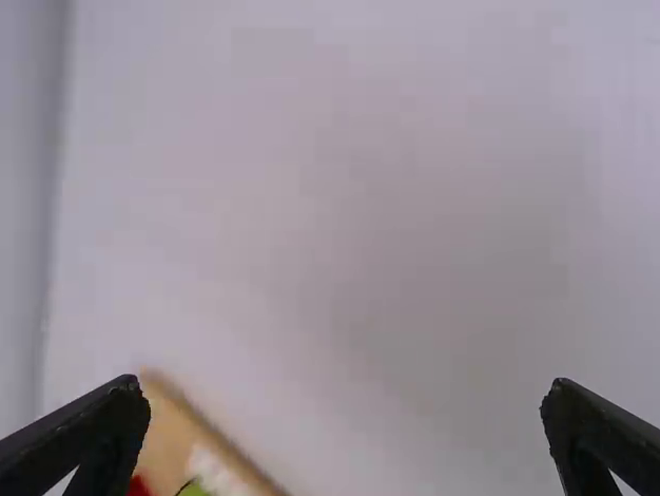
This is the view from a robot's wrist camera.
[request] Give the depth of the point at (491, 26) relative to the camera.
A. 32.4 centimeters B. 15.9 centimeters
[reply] B
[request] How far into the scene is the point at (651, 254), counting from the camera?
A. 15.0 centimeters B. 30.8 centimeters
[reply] A
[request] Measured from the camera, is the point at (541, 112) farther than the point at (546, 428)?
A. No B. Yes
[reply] B
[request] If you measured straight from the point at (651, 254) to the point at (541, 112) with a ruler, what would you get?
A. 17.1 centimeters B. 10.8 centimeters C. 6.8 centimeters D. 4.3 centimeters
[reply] C
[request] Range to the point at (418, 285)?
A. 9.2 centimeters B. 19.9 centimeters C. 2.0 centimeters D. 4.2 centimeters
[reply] B
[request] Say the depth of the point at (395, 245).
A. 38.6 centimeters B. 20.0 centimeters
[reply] B
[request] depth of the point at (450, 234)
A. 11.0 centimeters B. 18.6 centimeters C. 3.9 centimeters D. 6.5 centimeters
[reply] B
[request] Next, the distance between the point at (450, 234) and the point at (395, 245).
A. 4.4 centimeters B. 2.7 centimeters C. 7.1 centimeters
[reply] B
